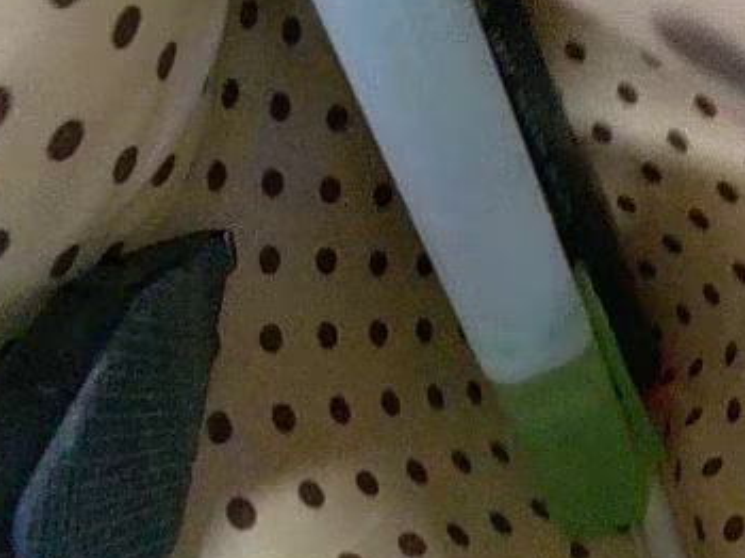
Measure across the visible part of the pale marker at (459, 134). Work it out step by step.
Actual span ≈ 1.7 cm
Opposite edges: (389, 166), (511, 111)
Apparent span = √((511 − 389)² + (166 − 111)²) = 134 px
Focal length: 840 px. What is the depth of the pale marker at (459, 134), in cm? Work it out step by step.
Depth = focal length × actual span / apparent span = 840 × 1.7 / 134 = 10.7 cm
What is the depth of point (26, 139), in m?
0.072
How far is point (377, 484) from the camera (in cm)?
12.2
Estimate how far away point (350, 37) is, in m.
0.093
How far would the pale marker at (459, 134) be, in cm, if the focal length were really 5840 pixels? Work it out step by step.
Depth = focal length × actual span / apparent span = 5840 × 1.7 / 134 = 74.1 cm
